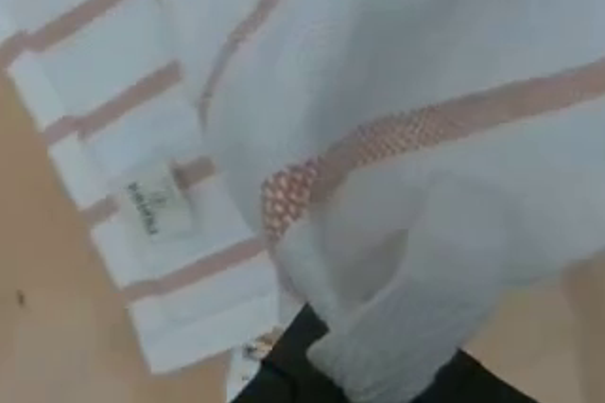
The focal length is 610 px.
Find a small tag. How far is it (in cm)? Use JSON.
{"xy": [150, 197], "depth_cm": 22.9}
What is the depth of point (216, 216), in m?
0.22
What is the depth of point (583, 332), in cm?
19.4
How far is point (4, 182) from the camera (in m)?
0.25
